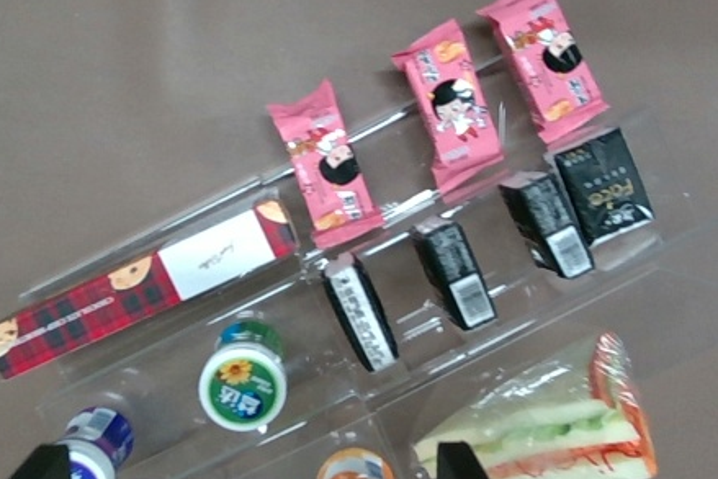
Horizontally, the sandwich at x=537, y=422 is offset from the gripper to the right.
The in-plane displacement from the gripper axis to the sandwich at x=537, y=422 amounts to 5.5 inches to the right and 3.0 inches down.
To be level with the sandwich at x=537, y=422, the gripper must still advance 7.3 inches.
